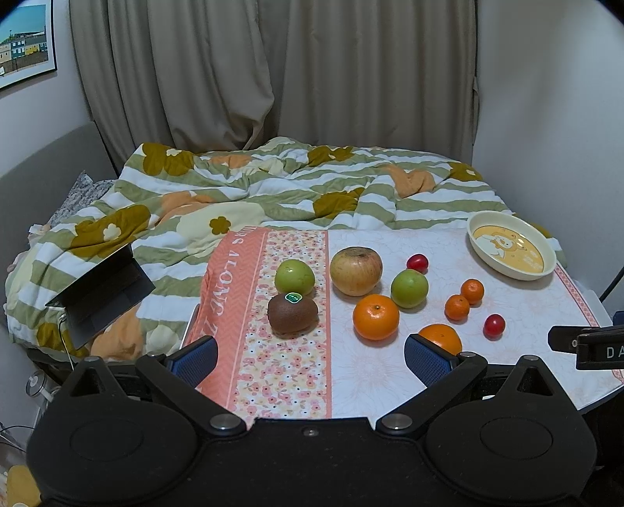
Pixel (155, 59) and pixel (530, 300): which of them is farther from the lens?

I think pixel (155, 59).

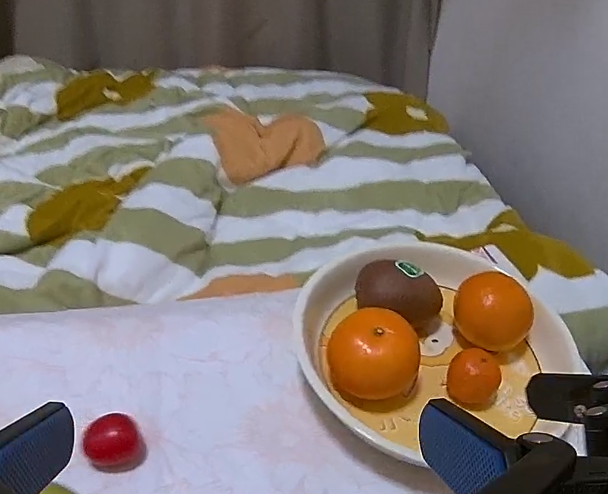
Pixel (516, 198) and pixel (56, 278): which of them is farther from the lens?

I think pixel (516, 198).

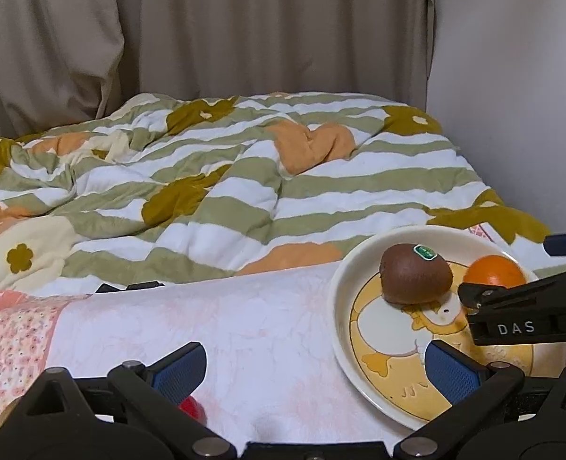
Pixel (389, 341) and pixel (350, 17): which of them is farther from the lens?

I think pixel (350, 17).

